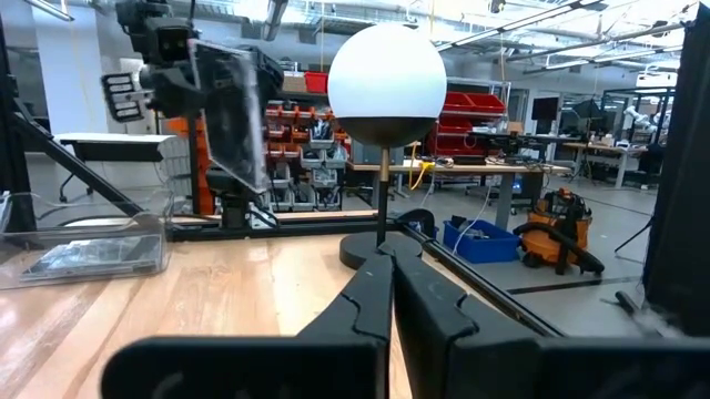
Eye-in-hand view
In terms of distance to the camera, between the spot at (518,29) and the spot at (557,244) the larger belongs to the spot at (518,29).
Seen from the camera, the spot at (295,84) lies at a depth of 7.3 feet.
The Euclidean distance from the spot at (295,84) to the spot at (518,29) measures 13.6 feet.
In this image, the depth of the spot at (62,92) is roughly 14.8 feet.
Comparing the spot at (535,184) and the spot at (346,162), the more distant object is the spot at (535,184).
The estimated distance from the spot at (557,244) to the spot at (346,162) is 5.1 feet.
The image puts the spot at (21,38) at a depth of 14.1 feet.
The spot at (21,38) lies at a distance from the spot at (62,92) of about 2.2 feet.
